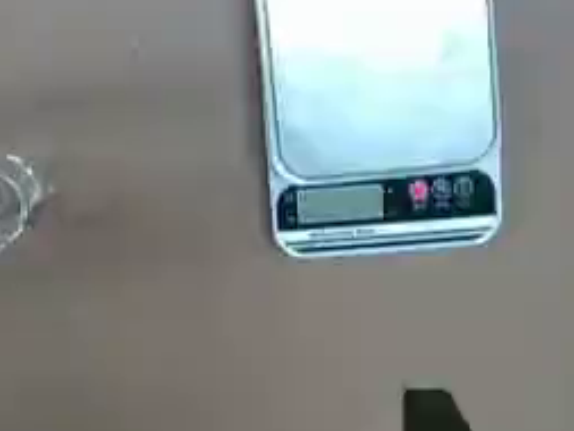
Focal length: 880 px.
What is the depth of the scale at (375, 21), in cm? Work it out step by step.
Actual span ≈ 14.3 cm
Edges: (263, 98), (496, 84)
Span in the image = √((496 - 263)² + (98 - 84)²) = 233 px
Distance from the camera = focal length × actual span / span in the image = 880 × 14.3 / 233 = 54.0 cm
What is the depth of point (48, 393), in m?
0.597
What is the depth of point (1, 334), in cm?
59.3
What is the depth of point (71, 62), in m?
0.572
